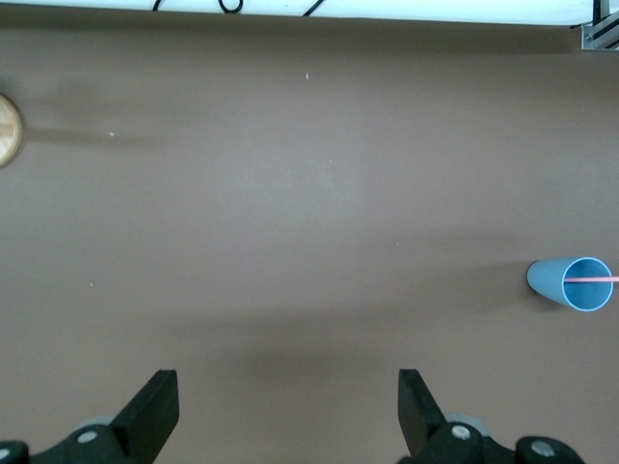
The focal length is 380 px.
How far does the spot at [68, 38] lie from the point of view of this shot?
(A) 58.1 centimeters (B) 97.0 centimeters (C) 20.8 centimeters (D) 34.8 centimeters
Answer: (A)
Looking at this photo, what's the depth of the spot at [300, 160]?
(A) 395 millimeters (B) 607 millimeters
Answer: (B)
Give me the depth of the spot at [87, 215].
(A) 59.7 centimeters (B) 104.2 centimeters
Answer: (A)
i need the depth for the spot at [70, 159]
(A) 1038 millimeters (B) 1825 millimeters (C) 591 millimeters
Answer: (C)
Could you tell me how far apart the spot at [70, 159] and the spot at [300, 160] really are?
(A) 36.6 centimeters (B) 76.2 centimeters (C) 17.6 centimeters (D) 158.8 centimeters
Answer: (A)
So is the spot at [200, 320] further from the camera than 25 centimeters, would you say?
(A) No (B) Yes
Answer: (B)
